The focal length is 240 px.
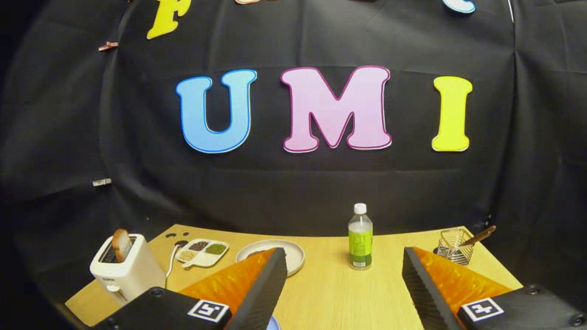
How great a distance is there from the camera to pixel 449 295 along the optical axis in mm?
75

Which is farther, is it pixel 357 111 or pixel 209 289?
pixel 357 111

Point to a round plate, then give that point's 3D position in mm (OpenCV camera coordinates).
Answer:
(292, 252), at (-13, 301, 694)

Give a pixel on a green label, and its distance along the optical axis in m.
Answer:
[359, 238], 0.546 m

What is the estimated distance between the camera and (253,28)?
73.7cm

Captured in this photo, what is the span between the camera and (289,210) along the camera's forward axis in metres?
0.861

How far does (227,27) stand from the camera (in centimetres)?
75.3

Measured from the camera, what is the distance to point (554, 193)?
47.5cm

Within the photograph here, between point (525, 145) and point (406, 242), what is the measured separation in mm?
650

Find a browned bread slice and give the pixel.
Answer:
(120,244)

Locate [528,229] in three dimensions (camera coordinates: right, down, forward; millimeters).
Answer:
(885, 318, 575)

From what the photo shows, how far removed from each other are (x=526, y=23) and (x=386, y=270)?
4.088 ft

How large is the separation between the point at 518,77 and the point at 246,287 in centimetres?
113.3

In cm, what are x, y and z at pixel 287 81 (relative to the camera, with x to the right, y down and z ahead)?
(-3.0, -31.0, 75.2)

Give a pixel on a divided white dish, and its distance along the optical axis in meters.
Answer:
(203, 252), 0.699 meters

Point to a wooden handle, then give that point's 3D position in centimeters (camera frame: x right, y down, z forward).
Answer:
[483, 235], at (44.7, 20.8, 43.1)

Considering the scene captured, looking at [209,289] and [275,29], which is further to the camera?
[275,29]

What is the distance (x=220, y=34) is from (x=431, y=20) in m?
0.791

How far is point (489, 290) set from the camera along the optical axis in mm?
66

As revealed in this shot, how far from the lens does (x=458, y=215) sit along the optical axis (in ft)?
2.558

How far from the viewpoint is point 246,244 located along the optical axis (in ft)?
2.544

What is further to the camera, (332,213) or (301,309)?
(332,213)
